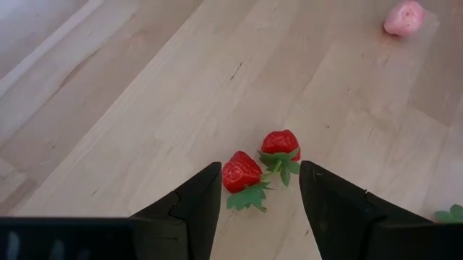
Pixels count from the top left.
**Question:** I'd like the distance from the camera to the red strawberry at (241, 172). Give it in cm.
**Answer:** 17.2 centimetres

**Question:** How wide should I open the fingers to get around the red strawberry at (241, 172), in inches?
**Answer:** 1.1 inches

